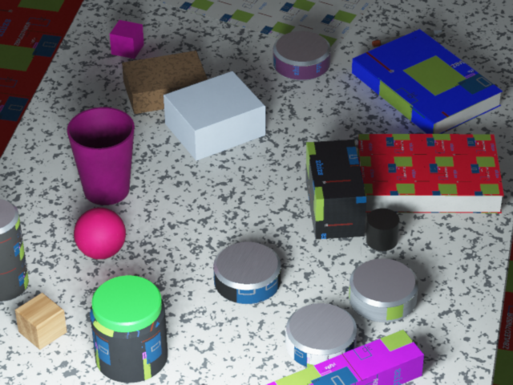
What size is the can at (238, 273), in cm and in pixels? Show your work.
Physical span ≈ 8.4 cm
Endpoints: (213, 273), (280, 273)
Span in the image = 280 − 213 = 67 px
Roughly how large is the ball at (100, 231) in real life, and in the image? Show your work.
Physical span ≈ 6.5 cm
Endpoints: (81, 251), (117, 215)
Span in the image = √((117 − 81)² + (251 − 215)²) = 51 px
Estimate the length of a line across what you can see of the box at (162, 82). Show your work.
Physical span ≈ 11.5 cm
Endpoints: (126, 88), (205, 75)
Span in the image = √((205 − 126)² + (88 − 75)²) = 80 px
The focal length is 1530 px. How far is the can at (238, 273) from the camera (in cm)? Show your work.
Distance from the camera = focal length × physical span ÷ span in the image = 1530 × 8.4 ÷ 67 = 191.8 cm
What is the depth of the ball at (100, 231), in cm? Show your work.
Distance from the camera = focal length × physical span ÷ span in the image = 1530 × 6.5 ÷ 51 = 195.0 cm
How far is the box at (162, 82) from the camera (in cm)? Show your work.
Distance from the camera = focal length × physical span ÷ span in the image = 1530 × 11.5 ÷ 80 = 219.9 cm
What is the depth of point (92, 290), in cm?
192.7
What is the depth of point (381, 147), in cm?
208.3
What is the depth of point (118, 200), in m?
2.048
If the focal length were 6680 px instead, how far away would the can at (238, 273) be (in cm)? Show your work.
Distance from the camera = focal length × physical span ÷ span in the image = 6680 × 8.4 ÷ 67 = 837.5 cm
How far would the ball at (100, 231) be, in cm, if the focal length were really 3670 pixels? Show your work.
Distance from the camera = focal length × physical span ÷ span in the image = 3670 × 6.5 ÷ 51 = 467.7 cm
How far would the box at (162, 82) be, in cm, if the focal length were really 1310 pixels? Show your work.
Distance from the camera = focal length × physical span ÷ span in the image = 1310 × 11.5 ÷ 80 = 188.3 cm
